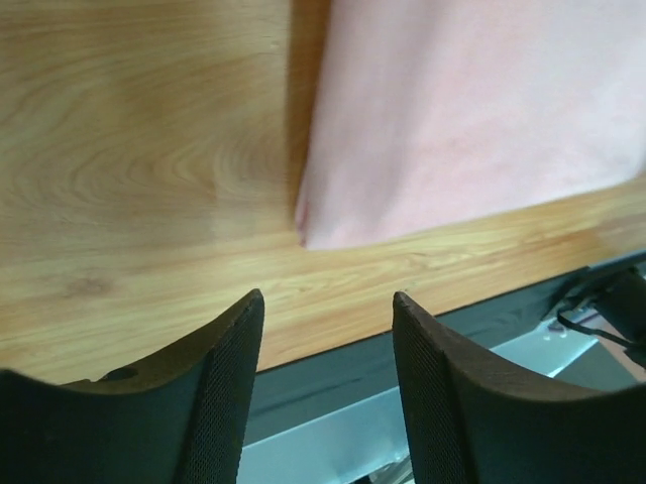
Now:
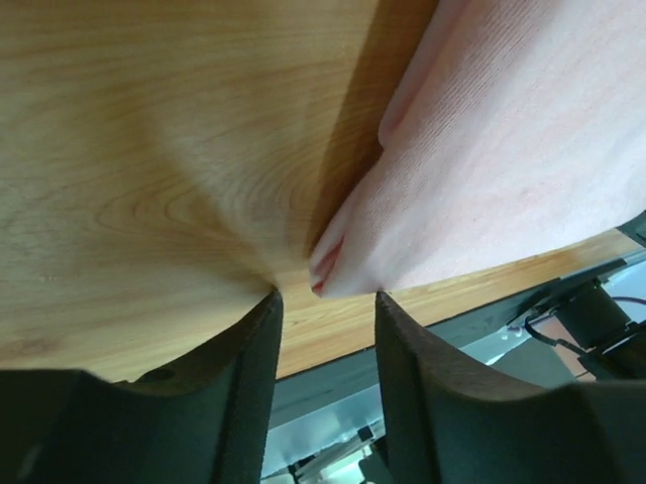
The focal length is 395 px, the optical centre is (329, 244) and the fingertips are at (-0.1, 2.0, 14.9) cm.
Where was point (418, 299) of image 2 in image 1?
[422, 277]
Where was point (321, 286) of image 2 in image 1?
[305, 238]
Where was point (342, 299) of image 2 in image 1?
[339, 265]
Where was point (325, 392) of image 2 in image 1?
[353, 381]
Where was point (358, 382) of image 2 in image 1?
[390, 371]
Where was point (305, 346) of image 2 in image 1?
[316, 321]
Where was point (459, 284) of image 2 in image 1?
[463, 263]
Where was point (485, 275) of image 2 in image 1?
[489, 254]
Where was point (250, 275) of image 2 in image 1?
[249, 232]
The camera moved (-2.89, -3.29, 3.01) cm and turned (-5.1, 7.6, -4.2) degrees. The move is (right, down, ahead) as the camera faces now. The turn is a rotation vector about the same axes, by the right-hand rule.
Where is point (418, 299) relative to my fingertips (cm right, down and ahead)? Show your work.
In image 1: (422, 277)
Lens distortion: small
With the camera's turn undone = (422, 277) rotated by (5.1, -7.6, 4.2) degrees = (367, 246)
Shift in y = 246 - 299 = -53 px
Pixels from centre = 246 - 244 = 2 px
Depth = (focal length * move down - pixels from centre * move ahead) / shift = (395 * (-3.29) - 2 * 3.01) / (-53) = (-1299.55 - 6.02) / (-53) = -1305.57 / (-53) = 24.6 cm
Right of the camera = (x - centre x) * depth / focal length = (418 - 329) * 24.6 / 395 = 5.5 cm
Down from the camera = (y - centre y) * depth / focal length = (299 - 244) * 24.6 / 395 = 3.4 cm
Offset = (right, down, depth) - fingertips = (5.5, 3.4, 24.6) - (-0.1, 2.0, 14.9) = (5.6, 1.4, 9.7) cm
If I closed now, would that point be between the fingertips? no
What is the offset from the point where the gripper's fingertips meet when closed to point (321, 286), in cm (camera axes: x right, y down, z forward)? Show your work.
In image 1: (305, 238)
Lens distortion: small
With the camera's turn undone = (305, 238) rotated by (5.1, -7.6, 4.2) degrees = (253, 199)
Shift in y = 199 - 286 = -87 px
Pixels from centre = 199 - 244 = -45 px
Depth = (focal length * move down - pixels from centre * move ahead) / shift = (395 * (-3.29) - (-45) * 3.01) / (-87) = (-1299.55 - (-135.45)) / (-87) = -1164.1 / (-87) = 13.4 cm
Right of the camera = (x - centre x) * depth / focal length = (321 - 329) * 13.4 / 395 = -0.3 cm
Down from the camera = (y - centre y) * depth / focal length = (286 - 244) * 13.4 / 395 = 1.4 cm
Offset = (right, down, depth) - fingertips = (-0.3, 1.4, 13.4) - (-0.1, 2.0, 14.9) = (-0.2, -0.6, -1.5) cm
If I closed now, would that point be between the fingertips? maybe
